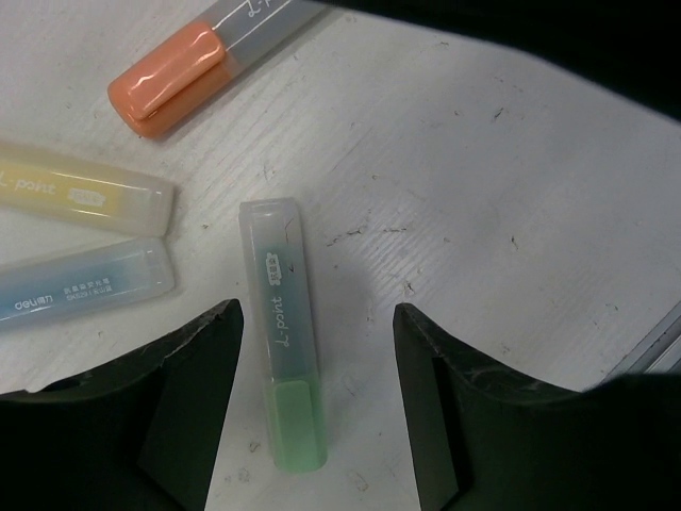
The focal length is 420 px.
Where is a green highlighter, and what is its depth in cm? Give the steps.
Pixel: (282, 341)
Edges: (267, 200), (301, 472)
Size in pixels = sqrt((301 - 267)^2 + (472 - 200)^2) = 274 px
Physical size ≈ 11.6 cm
Depth = focal length * physical size / size in pixels = 420 * 11.6 / 274 = 17.8 cm
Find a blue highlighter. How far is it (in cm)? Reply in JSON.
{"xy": [85, 282], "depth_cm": 15.8}
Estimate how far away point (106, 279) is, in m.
0.159
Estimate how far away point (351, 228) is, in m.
0.177
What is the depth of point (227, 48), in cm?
14.7
